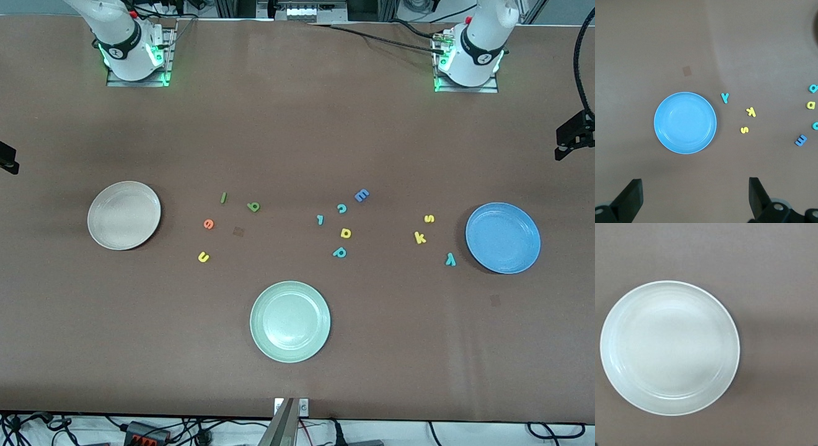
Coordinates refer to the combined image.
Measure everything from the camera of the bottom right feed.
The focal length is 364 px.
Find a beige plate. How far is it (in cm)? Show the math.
Pixel: (670, 348)
Edge pixels: (600, 348), (739, 348)
Apparent size = 739 - 600 = 139 px
Real size ~ 19.8 cm
Depth = focal length * real size / apparent size = 364 * 19.8 / 139 = 51.9 cm
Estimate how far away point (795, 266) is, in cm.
52.4
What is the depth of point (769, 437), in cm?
56.6
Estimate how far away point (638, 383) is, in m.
0.540
